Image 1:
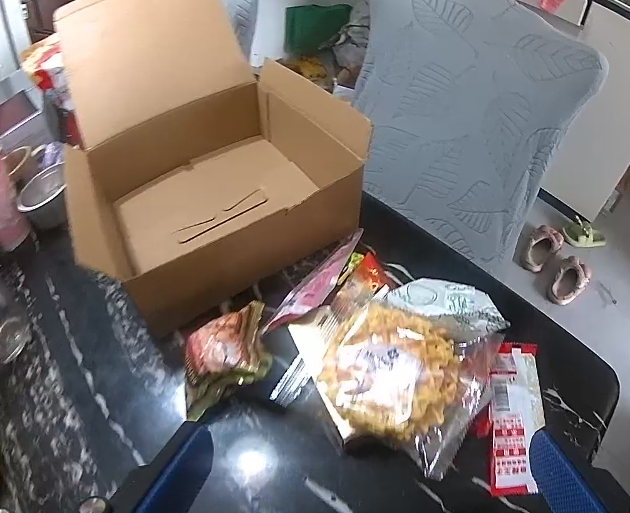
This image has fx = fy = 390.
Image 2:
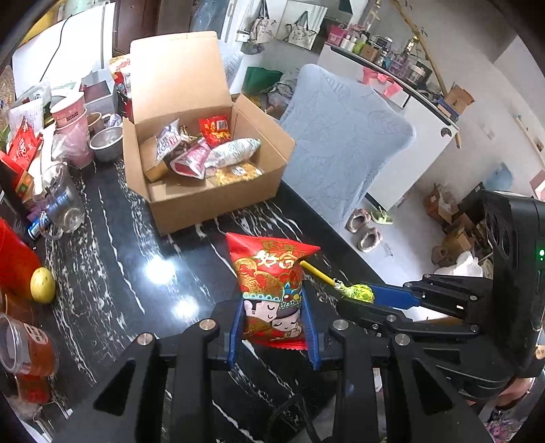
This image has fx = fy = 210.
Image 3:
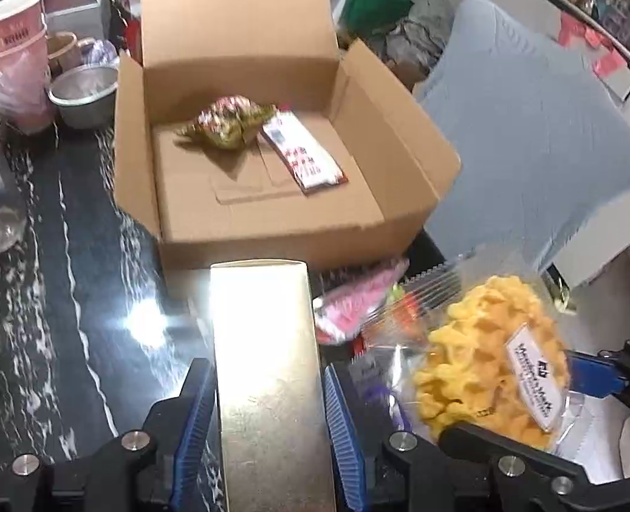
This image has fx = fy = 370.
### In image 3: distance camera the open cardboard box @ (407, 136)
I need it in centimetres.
33.8 cm

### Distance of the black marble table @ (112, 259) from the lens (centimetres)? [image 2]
26.2 cm

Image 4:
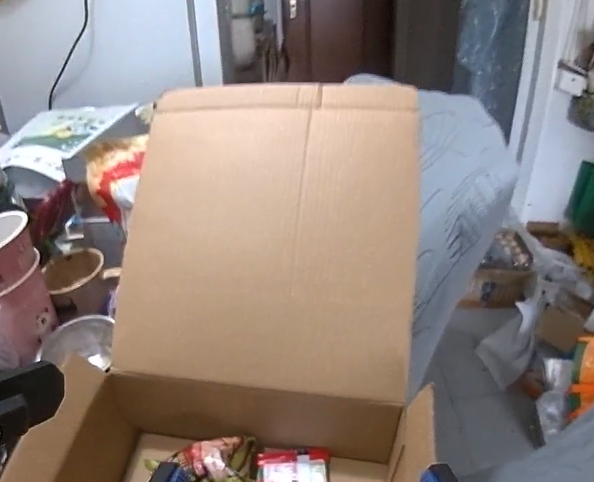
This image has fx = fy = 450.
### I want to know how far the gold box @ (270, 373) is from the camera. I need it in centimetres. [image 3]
11.5 cm

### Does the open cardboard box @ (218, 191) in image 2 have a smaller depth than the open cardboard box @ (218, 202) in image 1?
yes

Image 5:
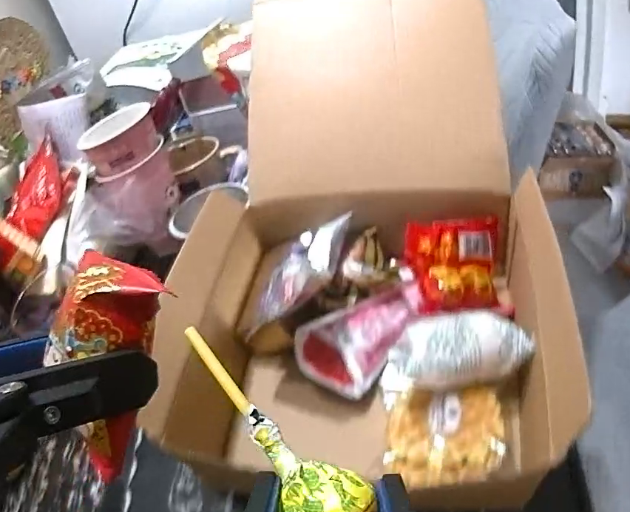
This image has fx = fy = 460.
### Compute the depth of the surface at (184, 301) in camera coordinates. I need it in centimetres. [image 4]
32.5 cm

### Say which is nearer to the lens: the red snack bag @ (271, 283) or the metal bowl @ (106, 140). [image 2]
the red snack bag

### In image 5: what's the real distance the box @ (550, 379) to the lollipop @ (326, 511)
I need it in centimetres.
18.3 cm

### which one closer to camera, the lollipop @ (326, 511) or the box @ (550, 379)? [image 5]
the lollipop

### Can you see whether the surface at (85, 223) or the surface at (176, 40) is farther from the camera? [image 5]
the surface at (176, 40)

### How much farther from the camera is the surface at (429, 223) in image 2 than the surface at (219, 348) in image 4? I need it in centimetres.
150.4 cm

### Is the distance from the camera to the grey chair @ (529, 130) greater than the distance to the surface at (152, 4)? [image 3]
yes

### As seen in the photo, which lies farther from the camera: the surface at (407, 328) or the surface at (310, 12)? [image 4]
the surface at (310, 12)

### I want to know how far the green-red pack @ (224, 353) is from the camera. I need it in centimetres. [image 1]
25.7 cm

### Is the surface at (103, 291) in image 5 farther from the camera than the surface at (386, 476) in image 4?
no

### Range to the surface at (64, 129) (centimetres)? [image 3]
37.0 cm

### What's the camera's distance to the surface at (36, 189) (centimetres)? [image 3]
31.6 cm

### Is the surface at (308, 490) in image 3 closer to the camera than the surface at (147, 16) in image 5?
yes

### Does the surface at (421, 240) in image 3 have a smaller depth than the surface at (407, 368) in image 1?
no

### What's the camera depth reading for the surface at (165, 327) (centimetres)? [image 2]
23.8 cm

